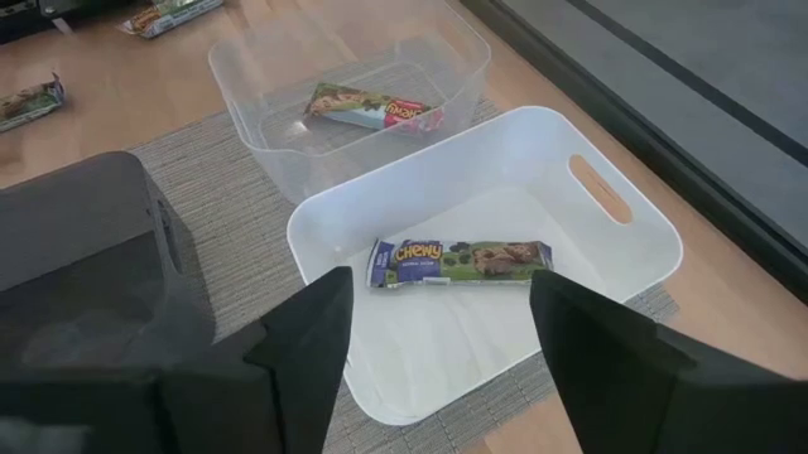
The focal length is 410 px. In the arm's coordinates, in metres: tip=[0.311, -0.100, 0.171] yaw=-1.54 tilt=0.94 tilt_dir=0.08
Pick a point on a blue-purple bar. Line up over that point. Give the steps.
Blue-purple bar: pixel (461, 264)
Where the gripper would land: (436, 411)
Gap right in the picture ≈ 0.021 m
Gap up in the picture ≈ 0.092 m
Picture right, in the arm's axes = (cos(yaw), sin(yaw)) = (cos(-1.54), sin(-1.54)) = (0.031, -1.000)
Picture up, in the arm's axes = (-sin(yaw), cos(yaw)) = (1.000, 0.031)
Move = gap right × picture right + gap up × picture up = 0.021 × (0.031, -1.000) + 0.092 × (1.000, 0.031) = (0.093, -0.018) m
Goal = tip + move = (0.311, -0.100) + (0.093, -0.018) = (0.404, -0.118) m
Distance to move = √(0.093² + (-0.018)²) = 0.095 m
Lined up already (within 0.02 m)? 0.095 ≥ 0.02, so no
